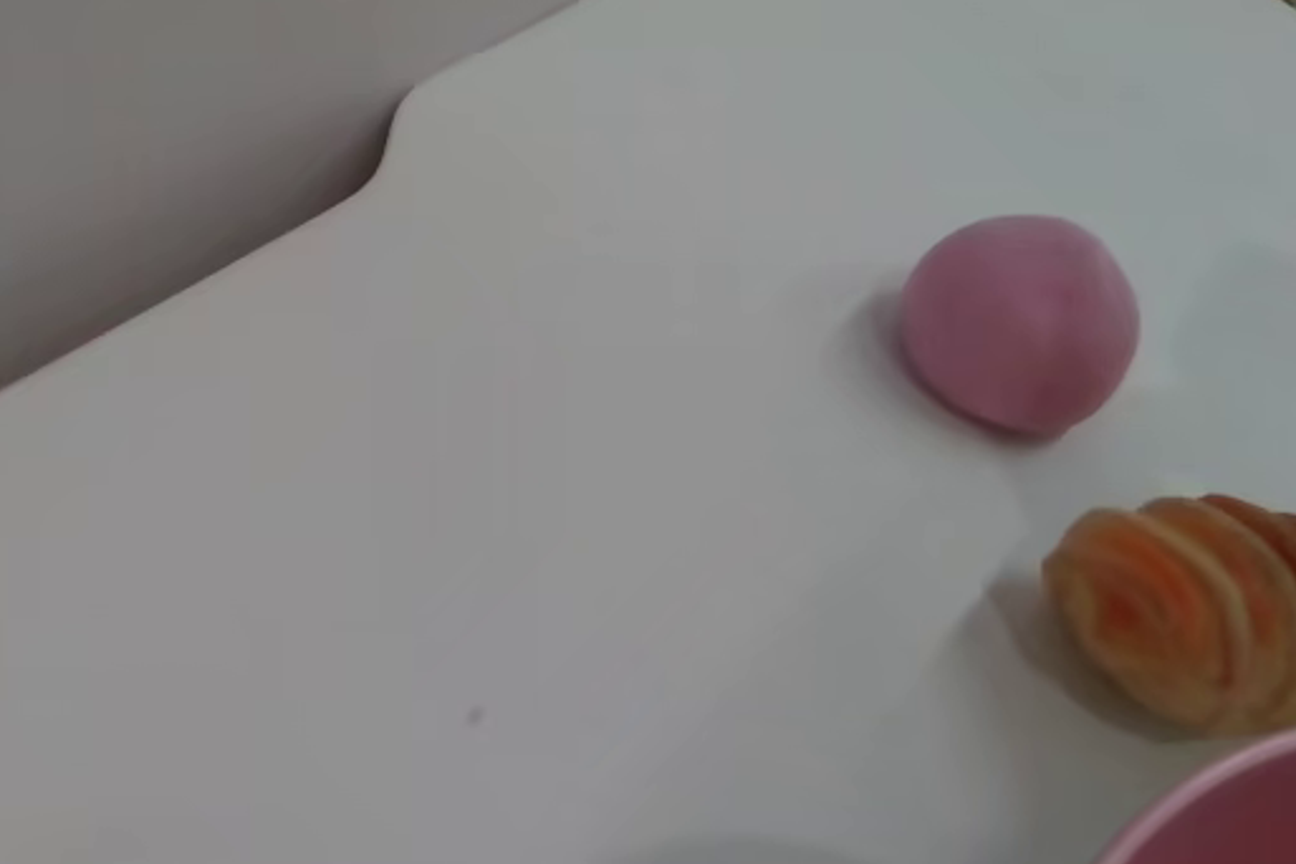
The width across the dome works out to 6.4 cm.
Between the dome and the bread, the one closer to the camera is the bread.
